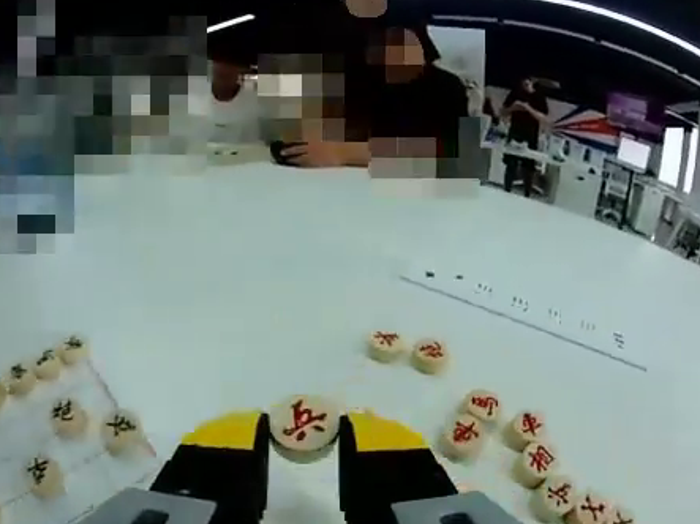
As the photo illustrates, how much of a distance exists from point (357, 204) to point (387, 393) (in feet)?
1.333

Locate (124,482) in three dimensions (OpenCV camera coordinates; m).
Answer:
(-0.112, 0.118, 0.115)

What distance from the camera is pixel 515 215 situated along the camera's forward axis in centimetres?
60.5

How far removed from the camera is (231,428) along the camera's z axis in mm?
85

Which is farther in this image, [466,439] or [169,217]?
[169,217]

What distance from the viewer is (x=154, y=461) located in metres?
0.133

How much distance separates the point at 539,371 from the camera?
8.88 inches

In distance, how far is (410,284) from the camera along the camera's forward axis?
0.335 metres

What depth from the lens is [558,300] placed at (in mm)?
324

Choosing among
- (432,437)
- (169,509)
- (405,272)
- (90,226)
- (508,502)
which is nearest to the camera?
(169,509)

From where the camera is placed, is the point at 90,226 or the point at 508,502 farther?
the point at 90,226

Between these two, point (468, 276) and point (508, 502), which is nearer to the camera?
point (508, 502)

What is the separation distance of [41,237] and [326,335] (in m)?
0.492

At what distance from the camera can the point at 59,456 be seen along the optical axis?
11.0cm

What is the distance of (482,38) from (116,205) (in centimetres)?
417.2

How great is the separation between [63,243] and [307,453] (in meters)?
0.476

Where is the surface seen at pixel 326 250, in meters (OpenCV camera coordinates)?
(-0.028, -0.014, 0.392)

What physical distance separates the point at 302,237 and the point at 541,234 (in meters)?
0.413

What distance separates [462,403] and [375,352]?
0.072m

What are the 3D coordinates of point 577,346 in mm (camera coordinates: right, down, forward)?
(217, 78, 252)

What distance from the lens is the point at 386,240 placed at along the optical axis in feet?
1.418

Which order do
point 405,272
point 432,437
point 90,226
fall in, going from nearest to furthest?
1. point 432,437
2. point 405,272
3. point 90,226

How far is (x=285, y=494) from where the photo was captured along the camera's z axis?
0.134m
